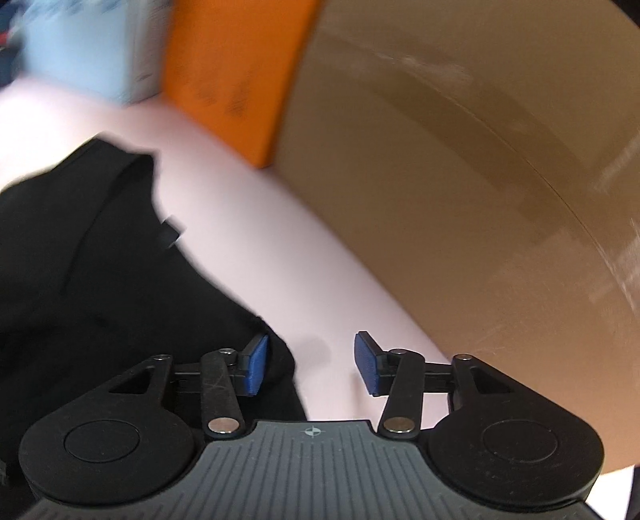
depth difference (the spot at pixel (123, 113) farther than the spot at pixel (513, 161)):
16.8 centimetres.
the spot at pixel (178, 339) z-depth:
17.2 centimetres.
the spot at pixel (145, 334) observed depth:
16.5 centimetres.
